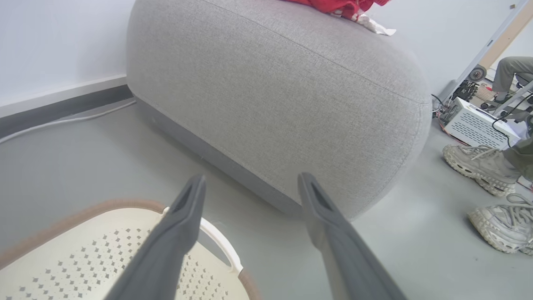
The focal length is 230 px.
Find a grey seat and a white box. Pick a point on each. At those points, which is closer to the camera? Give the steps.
Grey seat: at (284, 92), depth ≈ 32.1 cm
White box: at (477, 124), depth ≈ 111.1 cm
Compare the depths: 32.1 < 111.1
Closer to the camera: grey seat
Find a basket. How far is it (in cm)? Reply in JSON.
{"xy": [48, 276], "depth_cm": 23.9}
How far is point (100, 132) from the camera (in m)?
0.526
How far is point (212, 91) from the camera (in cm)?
37.1
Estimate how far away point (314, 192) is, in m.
0.093
